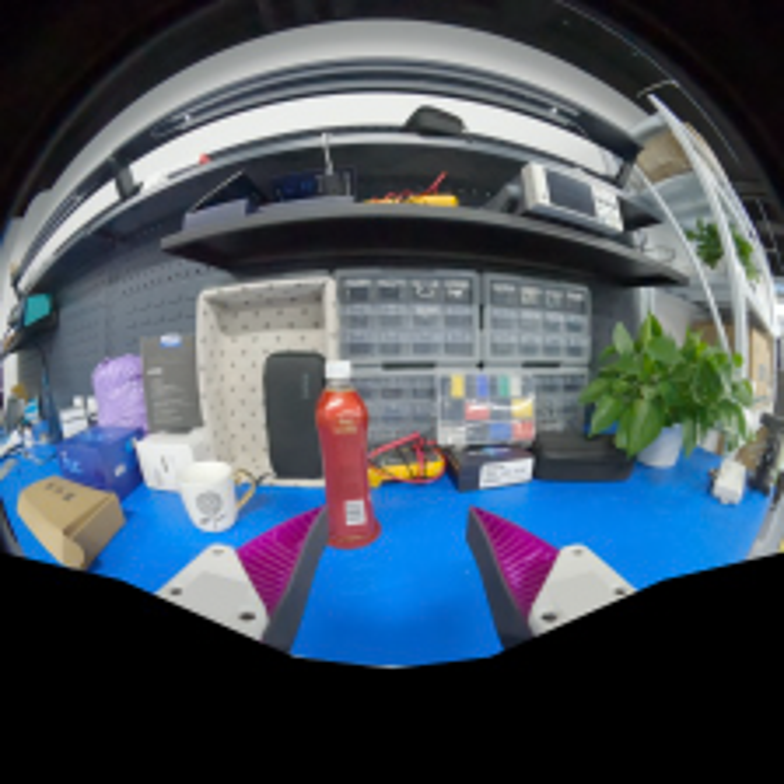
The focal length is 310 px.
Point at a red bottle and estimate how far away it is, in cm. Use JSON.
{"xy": [344, 467], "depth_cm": 33.3}
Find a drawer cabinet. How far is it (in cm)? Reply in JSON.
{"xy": [474, 344], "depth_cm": 58.7}
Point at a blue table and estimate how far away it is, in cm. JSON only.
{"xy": [404, 579], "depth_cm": 28.8}
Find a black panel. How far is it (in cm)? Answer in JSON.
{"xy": [295, 414], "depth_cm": 49.5}
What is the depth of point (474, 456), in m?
0.520
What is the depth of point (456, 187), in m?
0.671
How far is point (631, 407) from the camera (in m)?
0.416
